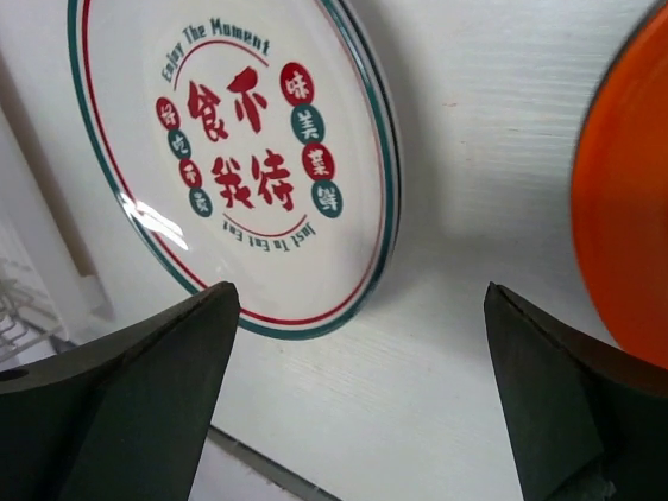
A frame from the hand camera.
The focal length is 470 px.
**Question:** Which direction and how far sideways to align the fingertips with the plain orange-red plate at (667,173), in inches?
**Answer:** 3.4 to the right

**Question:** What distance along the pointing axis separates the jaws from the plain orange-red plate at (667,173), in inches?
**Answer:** 0.7

